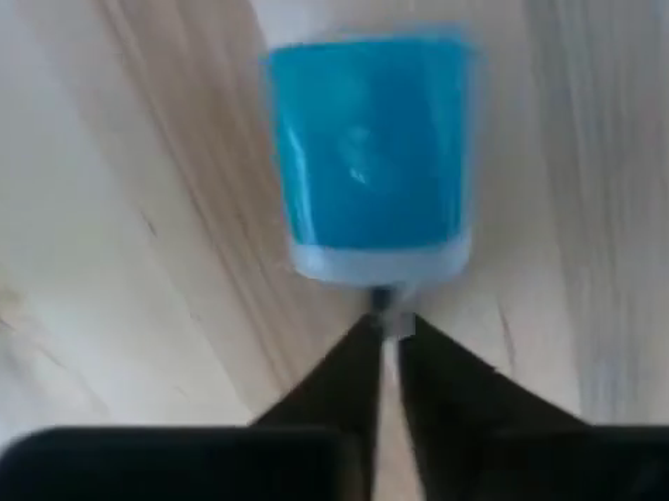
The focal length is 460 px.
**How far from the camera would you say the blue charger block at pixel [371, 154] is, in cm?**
7.6

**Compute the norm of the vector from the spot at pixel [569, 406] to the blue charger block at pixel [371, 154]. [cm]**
8.4

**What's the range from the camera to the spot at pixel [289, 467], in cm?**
3.5

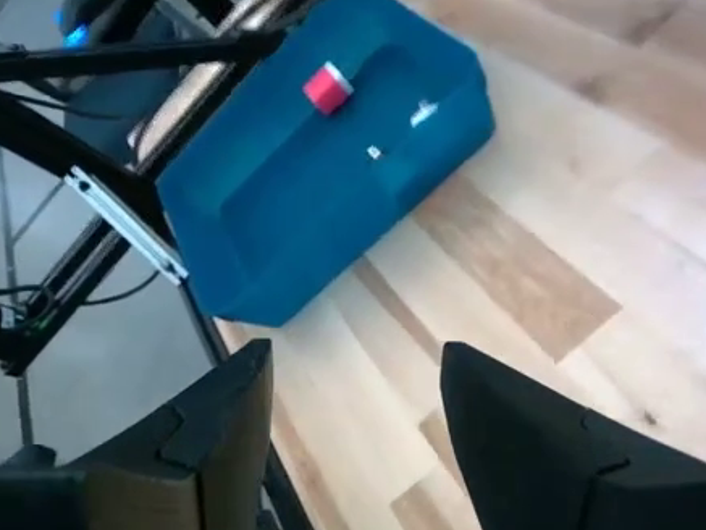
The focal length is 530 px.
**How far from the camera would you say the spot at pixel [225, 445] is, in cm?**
6.6

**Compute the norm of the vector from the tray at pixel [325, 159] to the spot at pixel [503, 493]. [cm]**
40.9

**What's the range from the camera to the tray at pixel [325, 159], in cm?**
46.6

